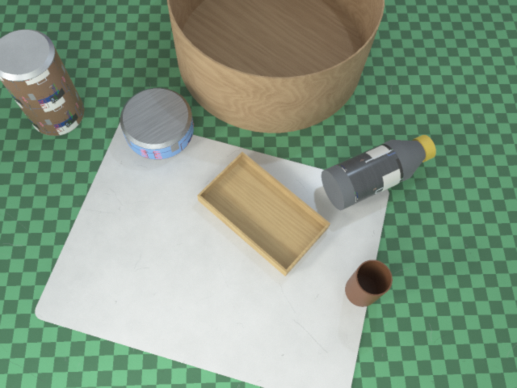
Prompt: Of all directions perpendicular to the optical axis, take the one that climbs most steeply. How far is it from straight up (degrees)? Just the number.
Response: 67

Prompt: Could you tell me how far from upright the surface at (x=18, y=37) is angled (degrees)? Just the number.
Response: 90

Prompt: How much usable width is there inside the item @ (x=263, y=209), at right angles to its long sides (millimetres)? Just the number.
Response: 72

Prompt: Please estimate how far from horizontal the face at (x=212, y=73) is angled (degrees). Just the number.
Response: 90

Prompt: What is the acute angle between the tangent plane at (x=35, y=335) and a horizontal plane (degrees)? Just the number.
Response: 0

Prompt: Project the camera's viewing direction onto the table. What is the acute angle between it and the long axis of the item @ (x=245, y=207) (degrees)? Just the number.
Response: 53

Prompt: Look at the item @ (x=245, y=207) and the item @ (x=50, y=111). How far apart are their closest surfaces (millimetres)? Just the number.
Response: 181

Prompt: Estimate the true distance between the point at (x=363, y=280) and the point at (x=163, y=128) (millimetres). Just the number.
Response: 288

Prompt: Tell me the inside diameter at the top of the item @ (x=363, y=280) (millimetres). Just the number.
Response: 34

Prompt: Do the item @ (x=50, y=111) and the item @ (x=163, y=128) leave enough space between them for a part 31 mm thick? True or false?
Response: true

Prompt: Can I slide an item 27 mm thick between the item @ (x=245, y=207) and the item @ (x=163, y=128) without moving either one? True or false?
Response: true

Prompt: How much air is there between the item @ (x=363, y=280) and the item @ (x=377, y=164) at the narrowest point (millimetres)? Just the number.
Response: 71

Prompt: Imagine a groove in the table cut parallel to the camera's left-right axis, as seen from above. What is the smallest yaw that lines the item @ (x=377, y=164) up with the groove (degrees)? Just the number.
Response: 27

